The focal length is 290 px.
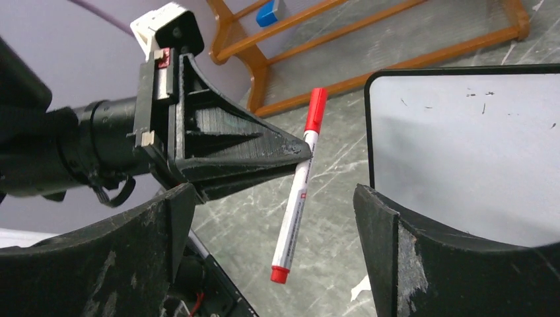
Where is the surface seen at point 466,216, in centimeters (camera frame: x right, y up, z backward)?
(16.4, -5.3, -25.7)

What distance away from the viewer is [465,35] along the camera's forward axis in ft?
1.536

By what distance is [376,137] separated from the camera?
0.950 ft

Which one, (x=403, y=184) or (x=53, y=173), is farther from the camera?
(x=403, y=184)

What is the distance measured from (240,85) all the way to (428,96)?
0.573 metres

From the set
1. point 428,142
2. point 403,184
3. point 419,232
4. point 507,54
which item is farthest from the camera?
point 507,54

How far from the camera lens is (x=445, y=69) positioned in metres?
0.222

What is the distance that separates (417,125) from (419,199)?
0.078 m

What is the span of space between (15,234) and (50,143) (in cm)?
27.6

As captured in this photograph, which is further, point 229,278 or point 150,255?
point 229,278

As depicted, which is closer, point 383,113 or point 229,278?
point 383,113

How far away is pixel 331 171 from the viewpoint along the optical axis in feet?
1.554

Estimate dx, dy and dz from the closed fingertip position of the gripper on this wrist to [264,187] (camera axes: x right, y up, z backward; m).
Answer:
(-0.033, -0.037, -0.385)

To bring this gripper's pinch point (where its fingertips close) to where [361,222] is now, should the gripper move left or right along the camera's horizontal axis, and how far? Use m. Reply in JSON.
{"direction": "right", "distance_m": 0.040}

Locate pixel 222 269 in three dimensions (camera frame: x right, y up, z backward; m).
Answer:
(-0.108, -0.192, -0.489)

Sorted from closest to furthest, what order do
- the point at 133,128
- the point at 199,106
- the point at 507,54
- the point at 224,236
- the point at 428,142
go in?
the point at 133,128, the point at 199,106, the point at 428,142, the point at 507,54, the point at 224,236

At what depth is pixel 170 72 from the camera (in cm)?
19.3

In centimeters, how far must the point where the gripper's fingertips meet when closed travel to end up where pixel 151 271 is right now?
6.8

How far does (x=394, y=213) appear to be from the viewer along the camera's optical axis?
97 mm

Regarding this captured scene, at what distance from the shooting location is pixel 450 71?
22.0cm

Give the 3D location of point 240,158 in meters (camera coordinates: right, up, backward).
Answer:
(-0.029, -0.001, -0.183)

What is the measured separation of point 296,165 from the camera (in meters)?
0.190

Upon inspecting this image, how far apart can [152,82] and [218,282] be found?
37.8cm

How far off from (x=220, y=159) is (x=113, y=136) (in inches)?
2.86

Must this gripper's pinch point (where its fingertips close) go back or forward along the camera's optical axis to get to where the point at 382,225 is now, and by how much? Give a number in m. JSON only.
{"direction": "back", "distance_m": 0.049}

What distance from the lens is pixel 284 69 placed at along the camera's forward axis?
69.8cm

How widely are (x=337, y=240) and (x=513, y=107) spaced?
0.888ft
